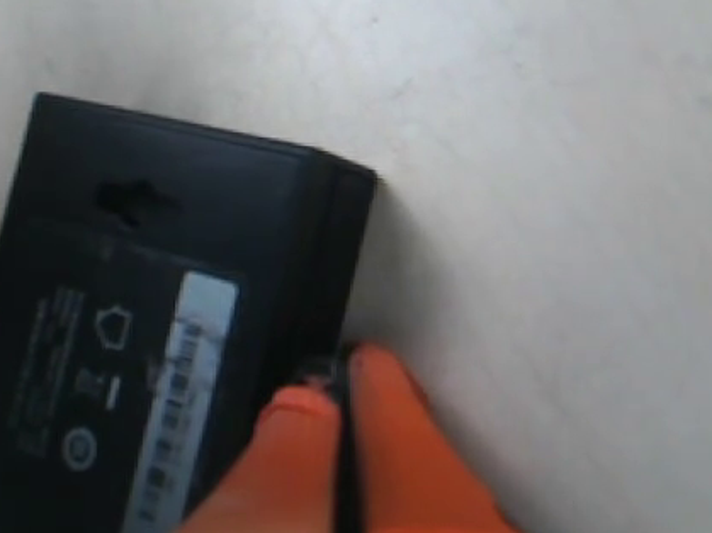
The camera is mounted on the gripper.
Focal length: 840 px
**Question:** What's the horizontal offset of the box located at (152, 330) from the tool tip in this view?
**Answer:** For the box located at (152, 330): 2.6 cm left.

